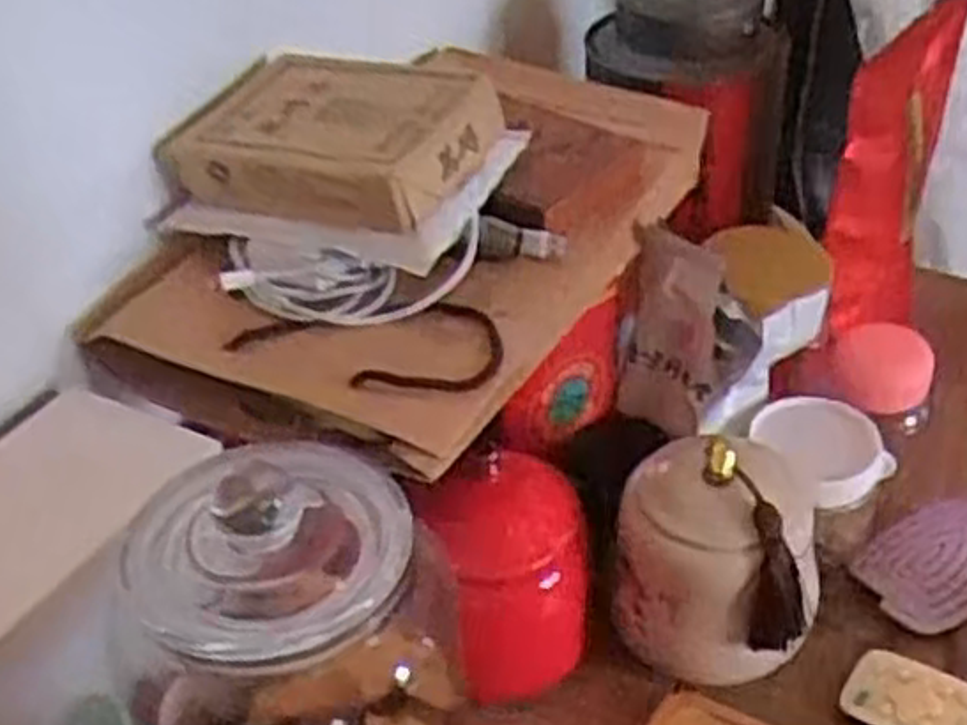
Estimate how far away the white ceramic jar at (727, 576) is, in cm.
68.8
